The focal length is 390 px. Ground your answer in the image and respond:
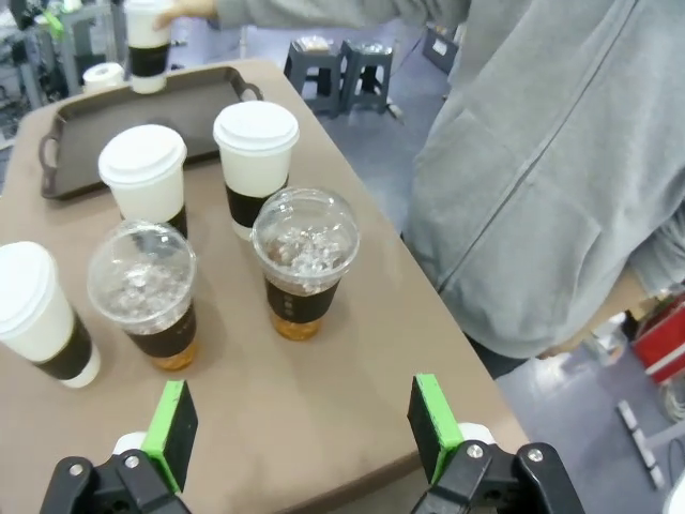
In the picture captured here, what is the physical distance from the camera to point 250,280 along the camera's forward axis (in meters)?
0.46

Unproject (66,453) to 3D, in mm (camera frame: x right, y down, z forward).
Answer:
(-284, 192, 294)

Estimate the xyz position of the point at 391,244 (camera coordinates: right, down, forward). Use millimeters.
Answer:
(66, -30, 525)

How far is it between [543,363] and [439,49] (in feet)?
8.73

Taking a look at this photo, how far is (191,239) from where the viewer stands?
0.48 m

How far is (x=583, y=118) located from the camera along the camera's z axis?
0.981ft

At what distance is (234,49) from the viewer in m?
2.67

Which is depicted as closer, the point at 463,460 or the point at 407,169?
the point at 463,460

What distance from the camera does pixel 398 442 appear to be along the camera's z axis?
368 millimetres

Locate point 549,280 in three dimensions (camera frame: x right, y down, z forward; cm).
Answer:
(23.6, 1.5, 40.0)

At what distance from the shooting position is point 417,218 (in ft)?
1.84

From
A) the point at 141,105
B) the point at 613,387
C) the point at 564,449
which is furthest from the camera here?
the point at 613,387

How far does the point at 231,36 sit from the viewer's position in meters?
2.85

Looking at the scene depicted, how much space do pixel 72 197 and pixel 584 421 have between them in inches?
70.99

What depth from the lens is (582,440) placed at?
4.110 ft

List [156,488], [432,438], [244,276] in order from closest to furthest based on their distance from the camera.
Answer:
1. [156,488]
2. [432,438]
3. [244,276]

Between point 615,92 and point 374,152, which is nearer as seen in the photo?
point 615,92

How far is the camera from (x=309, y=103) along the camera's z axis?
7.173ft

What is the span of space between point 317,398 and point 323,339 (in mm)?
69

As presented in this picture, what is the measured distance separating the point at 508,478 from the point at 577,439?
161.8cm

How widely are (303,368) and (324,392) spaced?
0.03 meters

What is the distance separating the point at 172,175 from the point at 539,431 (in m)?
1.48

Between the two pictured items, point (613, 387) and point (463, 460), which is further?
point (613, 387)
